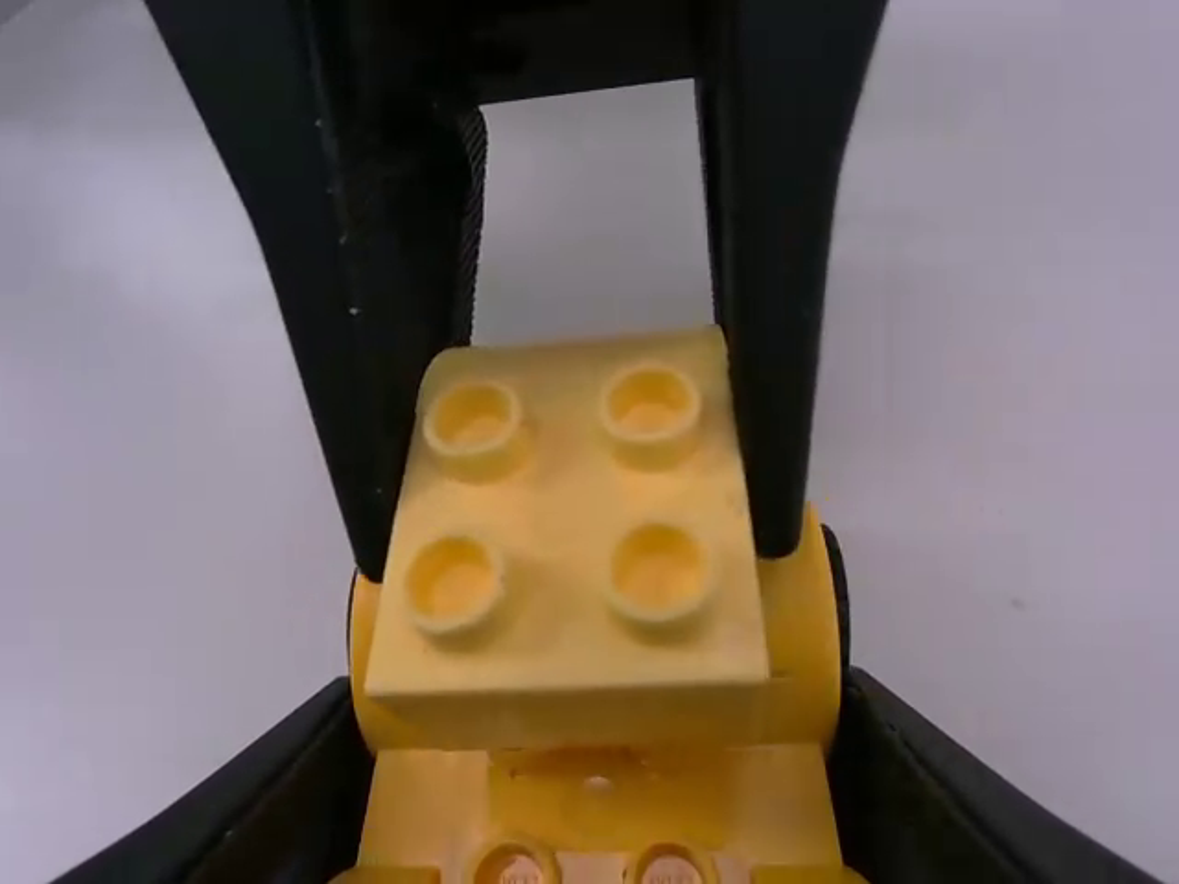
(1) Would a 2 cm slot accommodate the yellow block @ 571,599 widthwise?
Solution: no
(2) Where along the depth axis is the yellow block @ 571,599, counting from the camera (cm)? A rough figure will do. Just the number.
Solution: 6
